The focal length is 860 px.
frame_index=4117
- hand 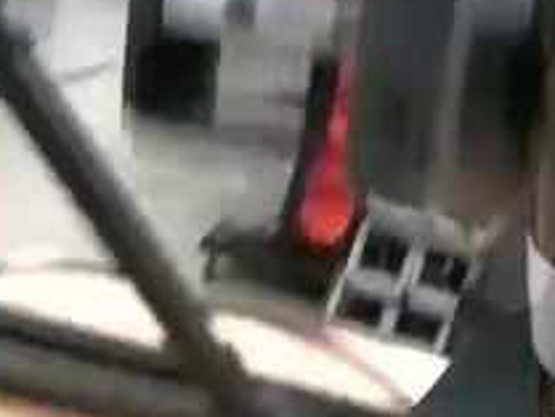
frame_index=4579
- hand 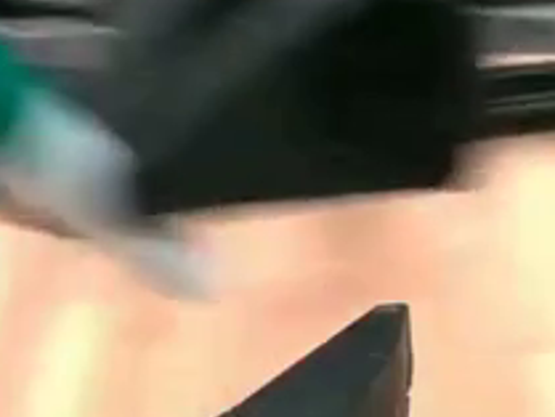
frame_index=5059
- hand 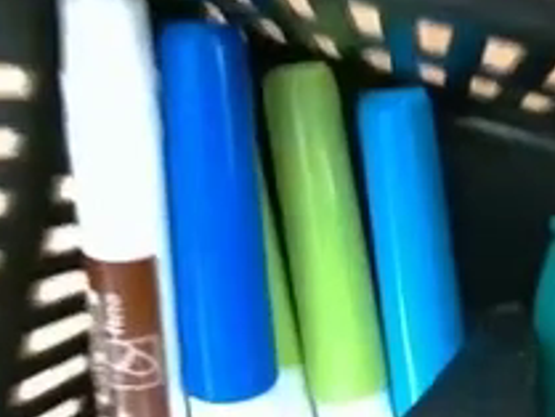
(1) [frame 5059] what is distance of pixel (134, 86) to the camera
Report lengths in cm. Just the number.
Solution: 10
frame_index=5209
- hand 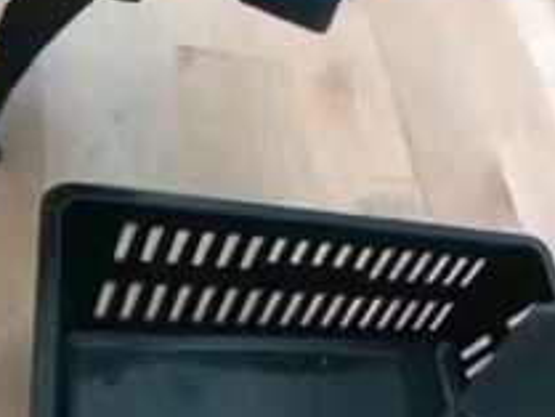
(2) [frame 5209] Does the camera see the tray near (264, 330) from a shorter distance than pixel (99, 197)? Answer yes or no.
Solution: no
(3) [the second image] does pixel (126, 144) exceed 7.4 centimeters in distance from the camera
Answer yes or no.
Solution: yes
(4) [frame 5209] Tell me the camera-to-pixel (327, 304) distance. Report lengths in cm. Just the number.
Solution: 28
